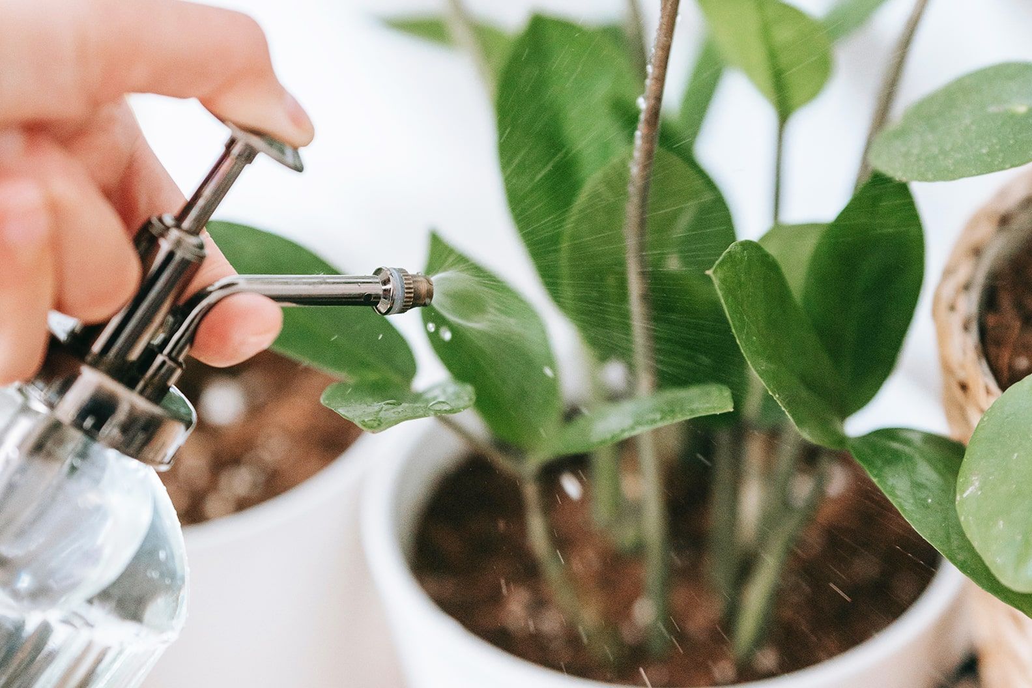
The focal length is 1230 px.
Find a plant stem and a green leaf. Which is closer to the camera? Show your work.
Plant stem: at (771, 573), depth ≈ 34.5 cm
Green leaf: at (558, 127), depth ≈ 30.6 cm
Comparison: 30.6 < 34.5
Closer to the camera: green leaf
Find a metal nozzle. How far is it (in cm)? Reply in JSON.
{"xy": [167, 326], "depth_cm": 24.4}
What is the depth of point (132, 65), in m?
0.235
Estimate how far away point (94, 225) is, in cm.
23.0
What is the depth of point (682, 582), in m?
0.383
